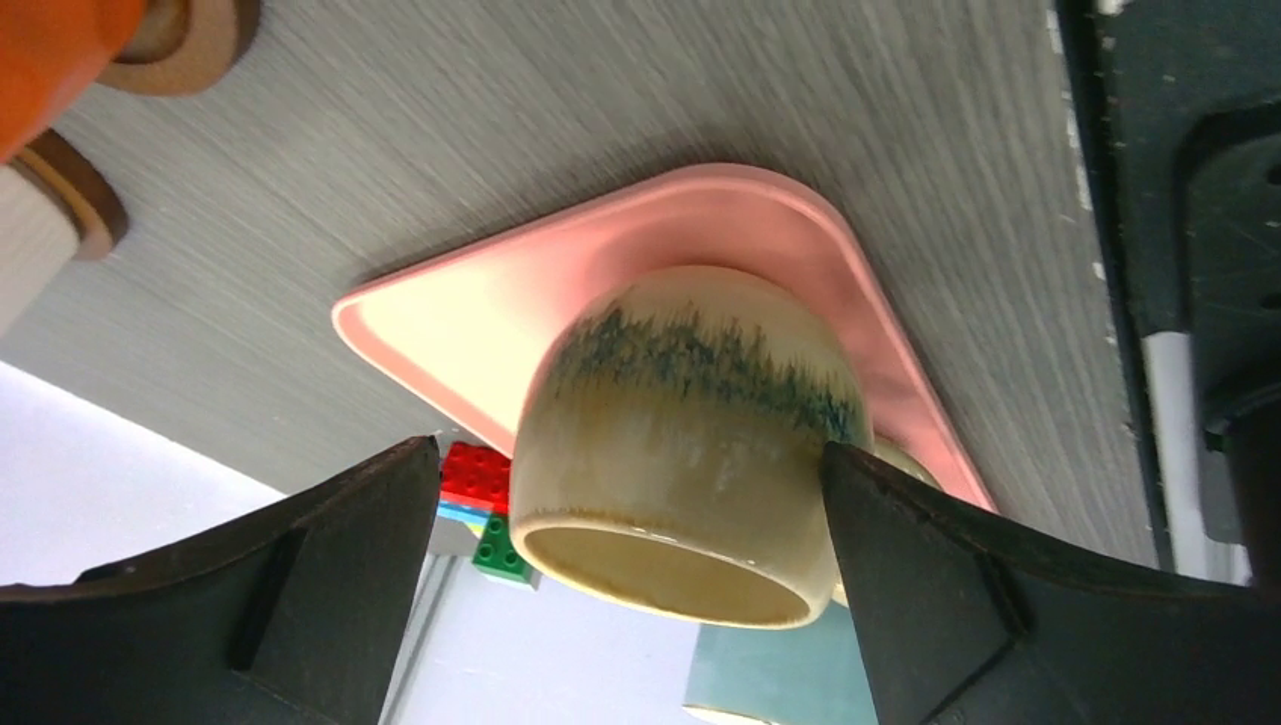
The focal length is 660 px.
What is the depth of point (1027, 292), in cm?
17.8
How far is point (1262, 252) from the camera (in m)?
0.144
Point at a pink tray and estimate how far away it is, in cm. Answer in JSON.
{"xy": [455, 323], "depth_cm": 27.0}
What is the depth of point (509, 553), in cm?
37.6
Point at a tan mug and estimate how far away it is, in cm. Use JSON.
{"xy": [695, 393], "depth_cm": 14.5}
